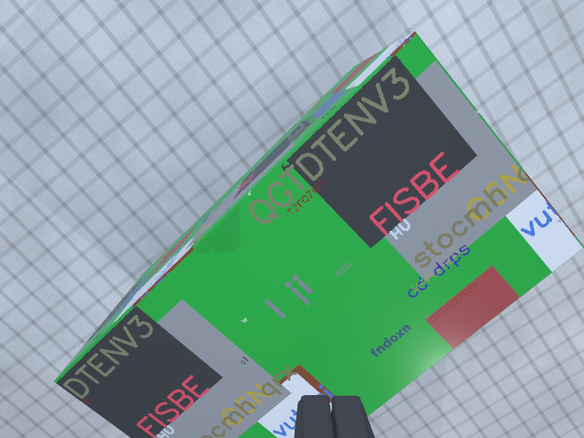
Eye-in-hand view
end-effector offset to the point at (243, 156):
4 cm to the left, 5 cm up and 13 cm forward
the box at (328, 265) along-axis offset from the jaw tips:
4 cm
the point at (319, 340) offset from the jaw tips along pointing direction:
4 cm
the point at (87, 250) lateral offset from the gripper axis:
13 cm to the left
